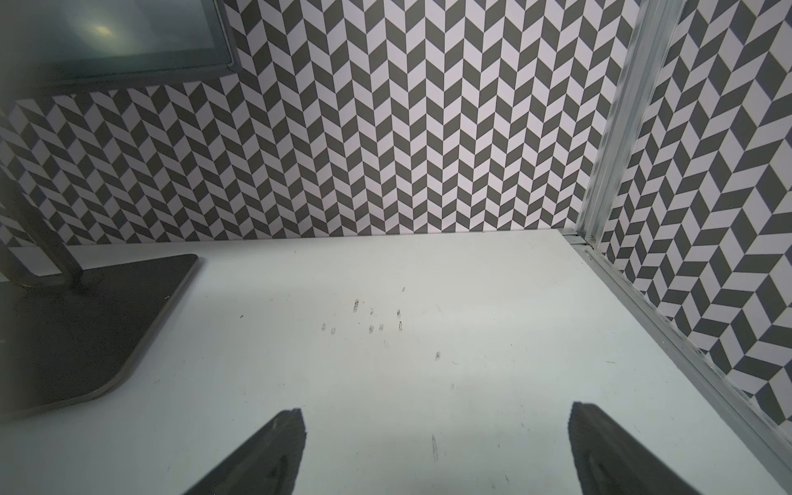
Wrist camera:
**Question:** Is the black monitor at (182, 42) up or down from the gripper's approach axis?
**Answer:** up

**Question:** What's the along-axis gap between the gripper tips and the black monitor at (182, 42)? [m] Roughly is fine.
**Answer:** 0.14 meters

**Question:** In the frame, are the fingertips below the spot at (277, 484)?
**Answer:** no

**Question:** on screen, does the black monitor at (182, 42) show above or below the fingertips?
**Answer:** above

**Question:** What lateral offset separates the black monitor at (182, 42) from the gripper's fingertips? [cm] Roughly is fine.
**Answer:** 14 centimeters left

